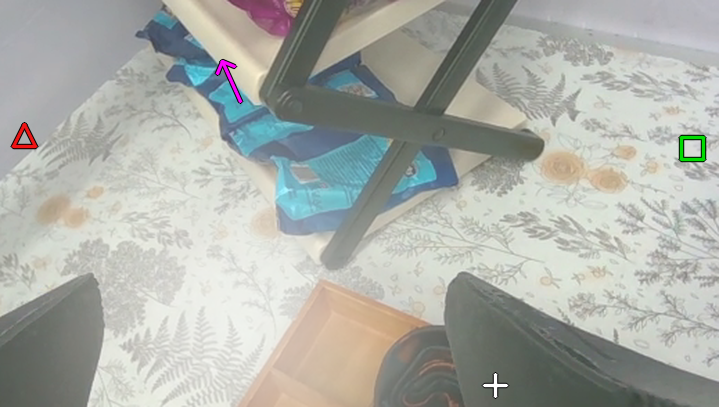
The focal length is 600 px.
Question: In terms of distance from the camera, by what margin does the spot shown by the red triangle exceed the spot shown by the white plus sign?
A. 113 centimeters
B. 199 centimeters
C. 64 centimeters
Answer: C. 64 centimeters

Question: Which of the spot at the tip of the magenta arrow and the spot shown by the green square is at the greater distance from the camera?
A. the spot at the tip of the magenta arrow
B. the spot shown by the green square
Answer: B. the spot shown by the green square

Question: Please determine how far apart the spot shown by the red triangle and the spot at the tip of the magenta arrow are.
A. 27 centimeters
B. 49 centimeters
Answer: B. 49 centimeters

